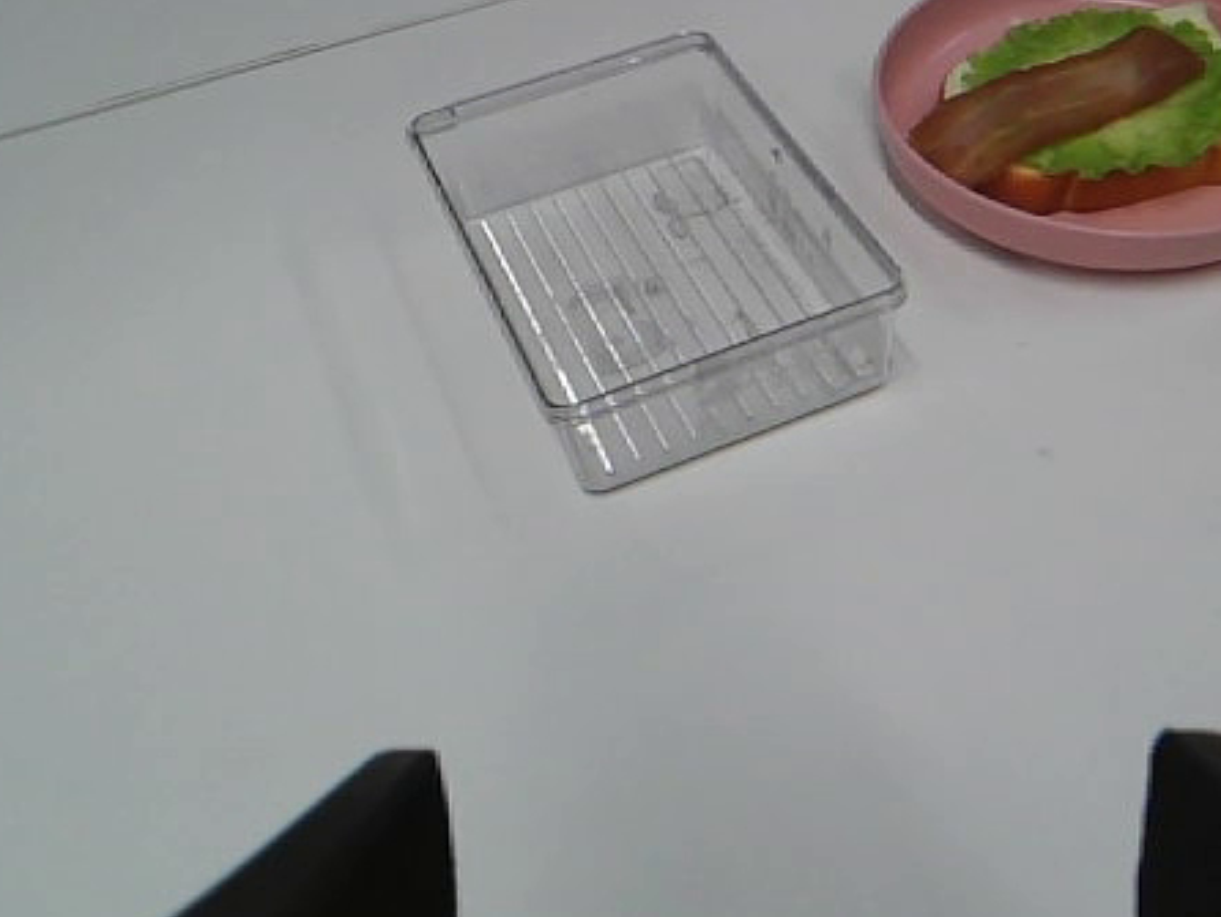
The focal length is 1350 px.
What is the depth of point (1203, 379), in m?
0.495
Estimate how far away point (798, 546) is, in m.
0.455
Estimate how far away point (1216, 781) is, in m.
0.106
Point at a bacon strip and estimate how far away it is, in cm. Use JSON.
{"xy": [984, 130], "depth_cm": 54.7}
